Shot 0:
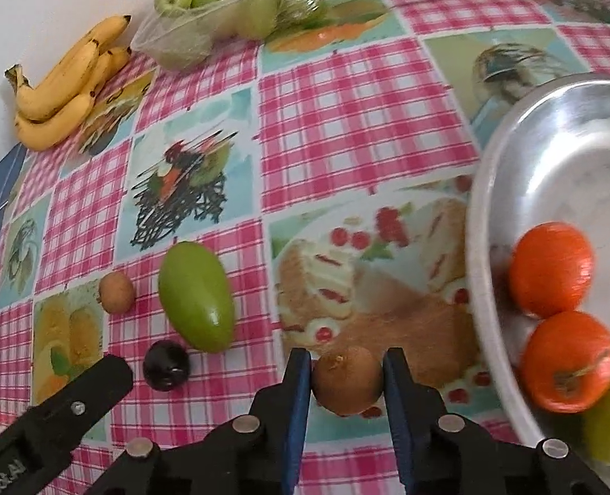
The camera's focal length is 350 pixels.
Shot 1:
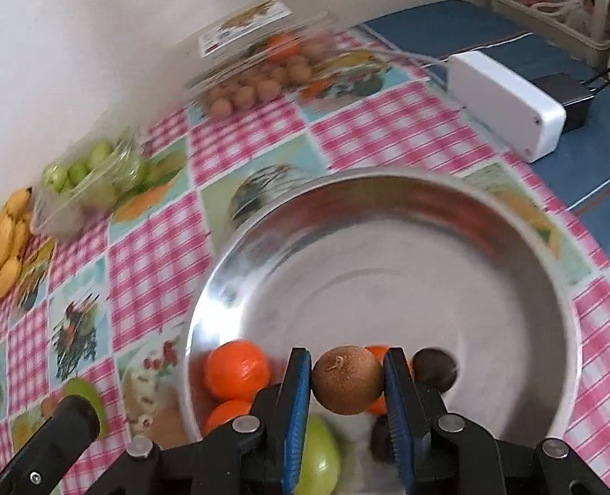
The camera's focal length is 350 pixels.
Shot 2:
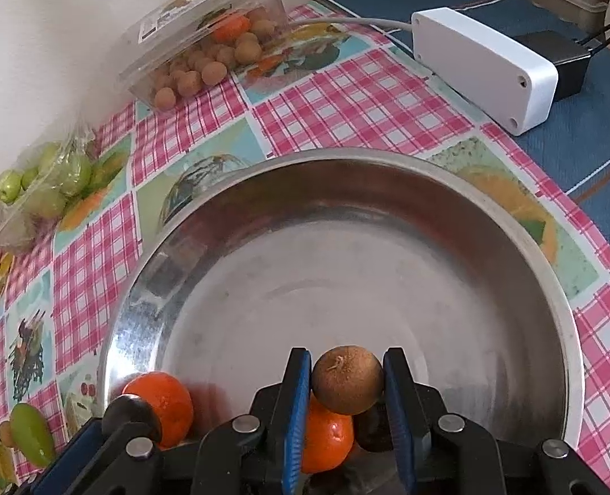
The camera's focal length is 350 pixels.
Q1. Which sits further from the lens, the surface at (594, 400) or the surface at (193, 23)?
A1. The surface at (193, 23).

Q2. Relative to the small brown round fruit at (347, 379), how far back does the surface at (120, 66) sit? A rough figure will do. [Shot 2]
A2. 0.16 m.

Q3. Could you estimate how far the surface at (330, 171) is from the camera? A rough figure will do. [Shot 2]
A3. 0.17 m.

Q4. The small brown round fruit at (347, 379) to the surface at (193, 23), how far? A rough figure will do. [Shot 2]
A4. 0.30 m.

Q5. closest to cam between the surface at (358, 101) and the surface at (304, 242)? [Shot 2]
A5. The surface at (304, 242).

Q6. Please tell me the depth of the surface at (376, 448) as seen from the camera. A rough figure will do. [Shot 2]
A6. 0.12 m.

